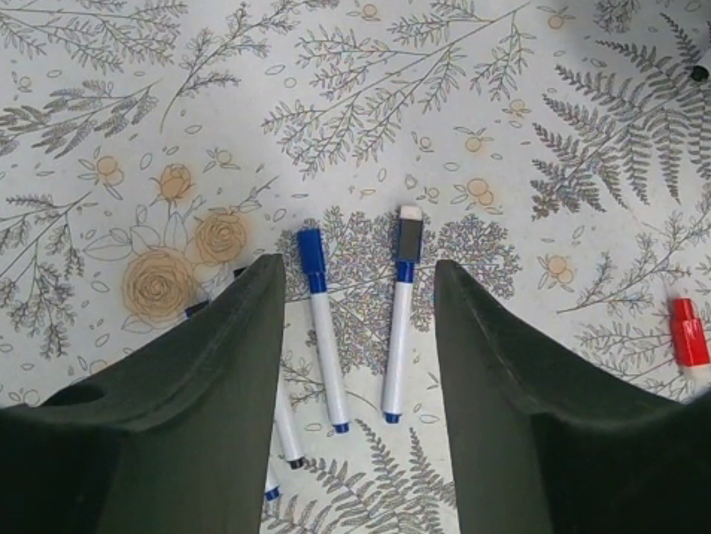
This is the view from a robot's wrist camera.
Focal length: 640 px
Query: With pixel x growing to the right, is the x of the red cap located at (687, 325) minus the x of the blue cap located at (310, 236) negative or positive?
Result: Positive
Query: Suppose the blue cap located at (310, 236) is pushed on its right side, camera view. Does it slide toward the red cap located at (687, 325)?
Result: No
